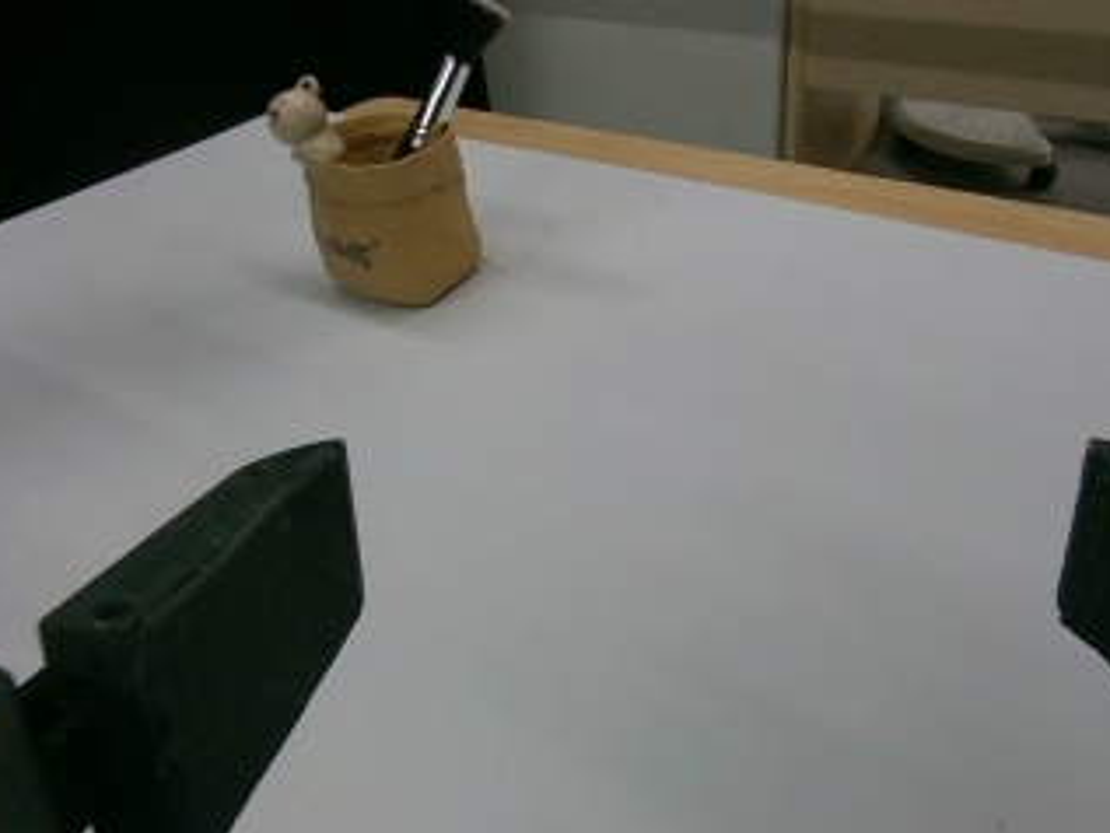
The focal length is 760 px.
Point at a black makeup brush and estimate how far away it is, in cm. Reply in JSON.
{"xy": [463, 54], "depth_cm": 35.5}
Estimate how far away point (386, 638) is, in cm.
24.3
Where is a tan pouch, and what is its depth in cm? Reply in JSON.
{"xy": [390, 204], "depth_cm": 35.4}
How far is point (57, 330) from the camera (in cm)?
40.0
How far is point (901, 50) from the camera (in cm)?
134.3
